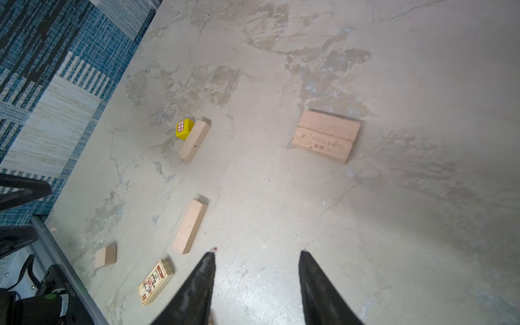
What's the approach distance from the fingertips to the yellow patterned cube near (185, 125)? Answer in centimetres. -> Approx. 27.6 cm.
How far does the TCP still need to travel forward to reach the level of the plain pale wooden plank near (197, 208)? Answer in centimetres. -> Approx. 16.5 cm.
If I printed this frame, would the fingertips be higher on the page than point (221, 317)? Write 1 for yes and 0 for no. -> 1.
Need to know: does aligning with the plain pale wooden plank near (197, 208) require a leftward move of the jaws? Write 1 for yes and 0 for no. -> 1
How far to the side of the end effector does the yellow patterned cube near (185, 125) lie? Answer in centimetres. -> 13.1 cm left.
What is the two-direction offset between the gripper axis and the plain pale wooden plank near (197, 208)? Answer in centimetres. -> 9.0 cm left, 10.6 cm down.
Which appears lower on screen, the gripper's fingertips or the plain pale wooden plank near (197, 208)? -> The gripper's fingertips.
